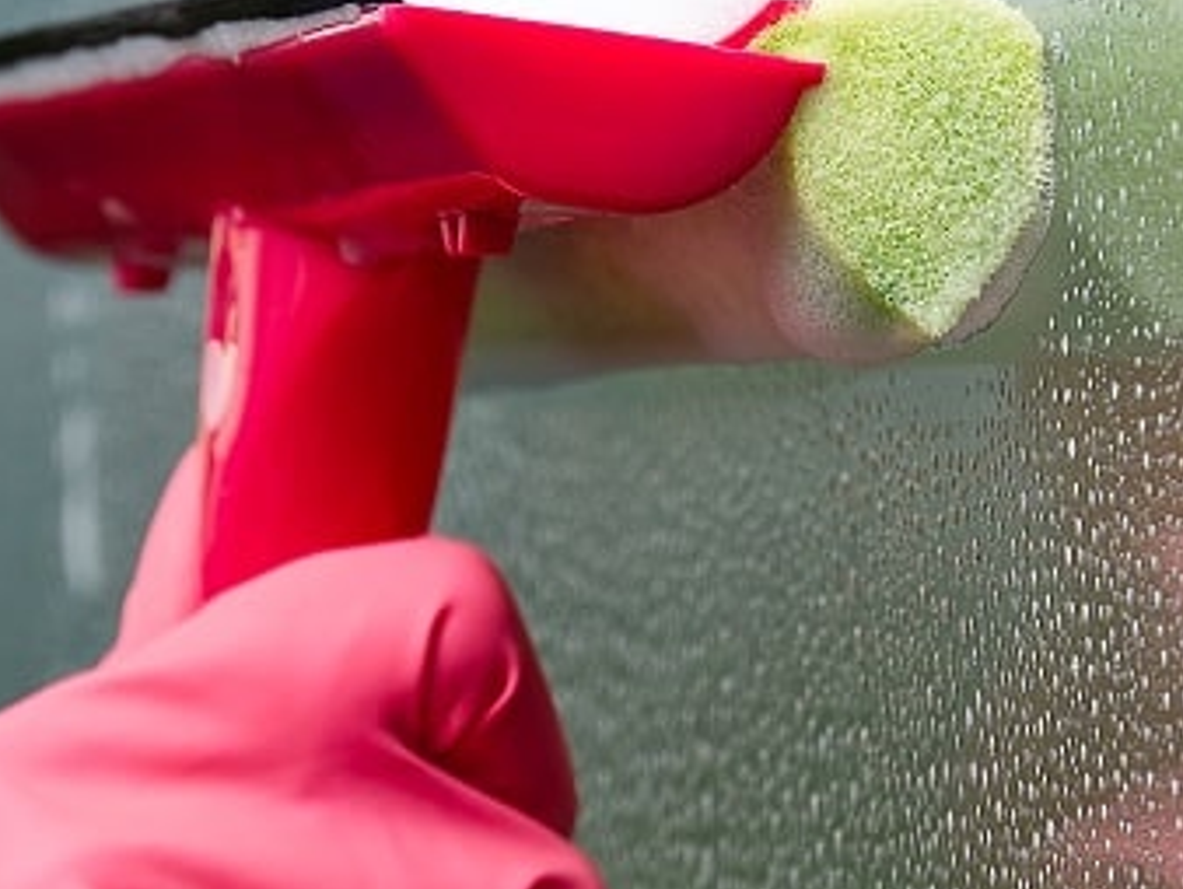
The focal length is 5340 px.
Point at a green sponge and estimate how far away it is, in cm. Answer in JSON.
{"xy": [911, 155], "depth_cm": 63.7}
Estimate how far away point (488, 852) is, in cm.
64.3
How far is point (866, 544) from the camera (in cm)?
72.0
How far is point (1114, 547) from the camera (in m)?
0.680
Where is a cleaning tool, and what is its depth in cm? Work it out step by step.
Pixel: (498, 152)
Endpoints: (15, 225), (1044, 120)
Span in the image = √((1044 - 15)² + (225 - 120)²) = 1034 px
Actual span ≈ 12.6 cm
Depth = focal length × actual span / span in the image = 5340 × 12.6 / 1034 = 65.1 cm
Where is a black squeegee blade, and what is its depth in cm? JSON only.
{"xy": [166, 19], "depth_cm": 67.2}
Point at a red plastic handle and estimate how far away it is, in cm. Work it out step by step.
Pixel: (323, 393)
Endpoints: (250, 579), (365, 264)
Span in the image = √((365 - 250)² + (579 - 264)²) = 335 px
Actual span ≈ 4.3 cm
Depth = focal length × actual span / span in the image = 5340 × 4.3 / 335 = 68.5 cm
